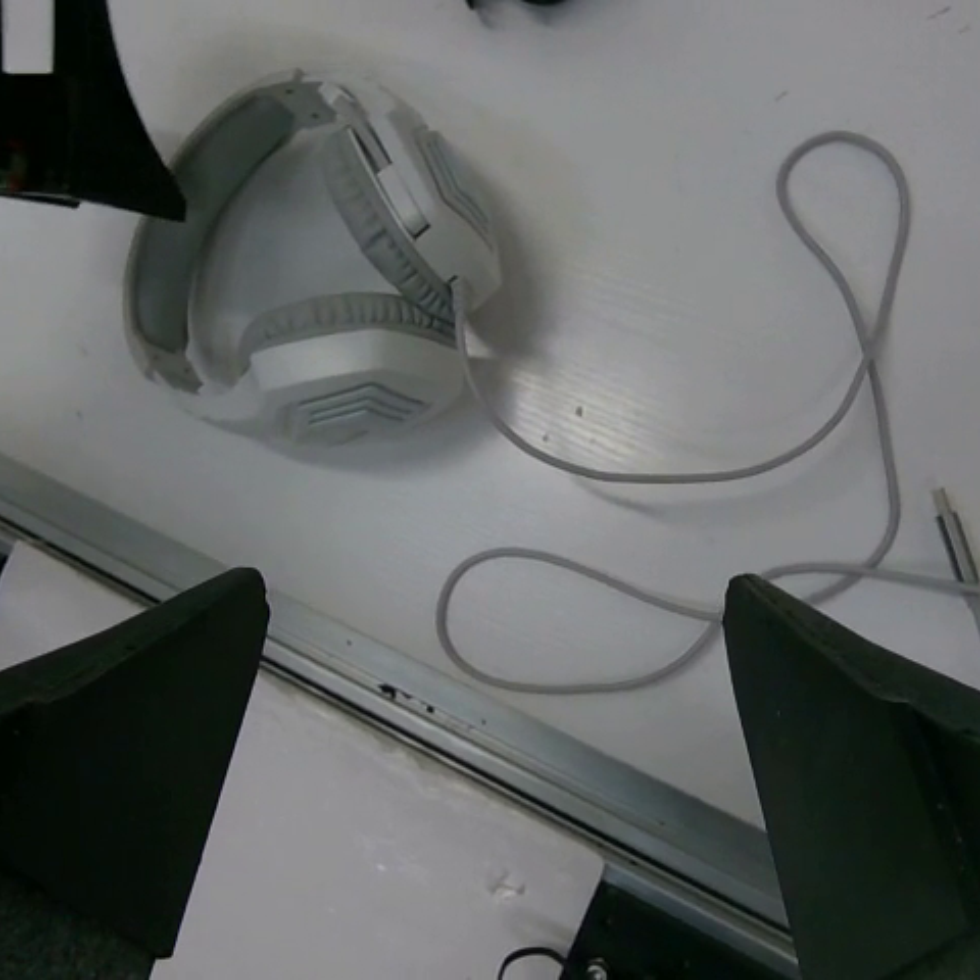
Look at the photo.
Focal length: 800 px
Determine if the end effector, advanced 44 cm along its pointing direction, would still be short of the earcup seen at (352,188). Nope.
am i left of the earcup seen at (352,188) Nope.
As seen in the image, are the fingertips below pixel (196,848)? Nope.
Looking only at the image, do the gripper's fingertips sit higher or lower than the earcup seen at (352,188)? Lower.
